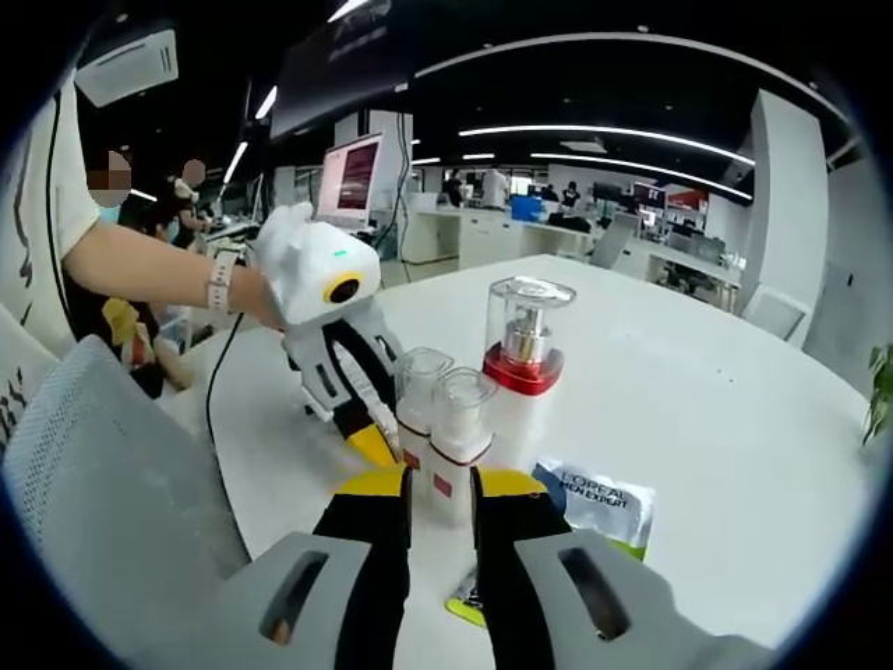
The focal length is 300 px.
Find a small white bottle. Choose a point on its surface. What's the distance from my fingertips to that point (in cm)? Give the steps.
Where the fingertips would meet: pixel (466, 456), depth: about 12.8 cm
Small white bottle: pixel (461, 426), depth: about 14.1 cm
Ahead = object depth - fingertip depth = 14.1 - 12.8 = 1.3 cm
Right of the fingertips: about -0.2 cm
Down from the fingertips: about -1.1 cm
Total distance = sqrt(ahead^2 + right^2 + down^2) = sqrt(1.3^2 + (-0.2)^2 + (-1.1)^2) = 1.7 cm
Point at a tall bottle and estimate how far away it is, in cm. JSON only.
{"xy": [522, 359], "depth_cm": 14.1}
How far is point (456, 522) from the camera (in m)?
0.18
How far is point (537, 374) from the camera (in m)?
0.14
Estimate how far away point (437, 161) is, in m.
4.70
